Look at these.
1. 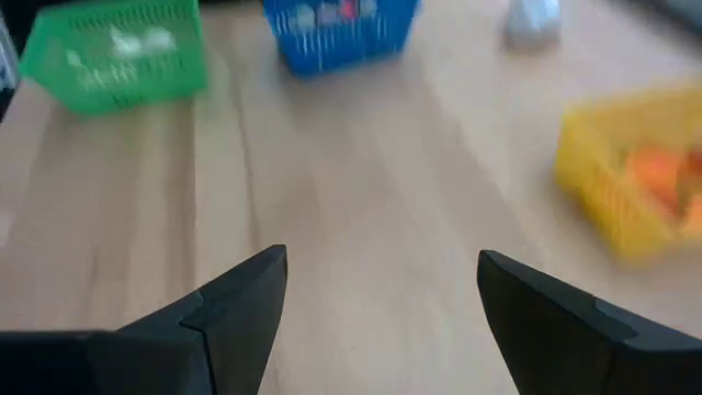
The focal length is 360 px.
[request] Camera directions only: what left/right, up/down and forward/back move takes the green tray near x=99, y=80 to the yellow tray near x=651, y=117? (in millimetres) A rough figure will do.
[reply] right by 461, down by 41, back by 39
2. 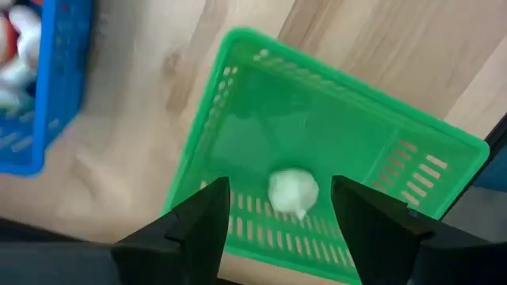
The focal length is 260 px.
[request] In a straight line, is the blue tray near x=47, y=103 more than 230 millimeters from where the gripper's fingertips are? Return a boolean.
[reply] False
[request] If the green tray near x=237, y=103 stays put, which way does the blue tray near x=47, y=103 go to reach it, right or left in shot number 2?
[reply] right
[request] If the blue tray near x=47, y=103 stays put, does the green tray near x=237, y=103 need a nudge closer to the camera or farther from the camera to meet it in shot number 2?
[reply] closer
